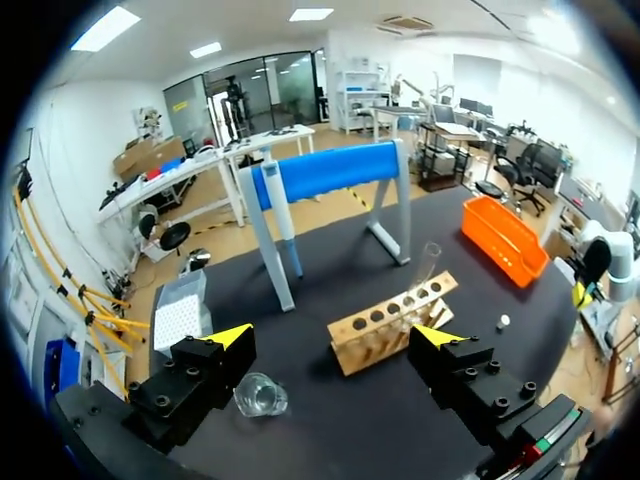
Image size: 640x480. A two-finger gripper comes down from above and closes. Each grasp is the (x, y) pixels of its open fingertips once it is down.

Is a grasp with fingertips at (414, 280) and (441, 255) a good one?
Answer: Yes

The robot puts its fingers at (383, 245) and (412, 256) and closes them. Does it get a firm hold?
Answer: No

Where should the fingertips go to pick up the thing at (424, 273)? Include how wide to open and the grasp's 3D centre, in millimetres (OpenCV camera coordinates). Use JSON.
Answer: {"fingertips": [[412, 259], [441, 271]], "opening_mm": 42, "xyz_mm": [123, 19, 254]}

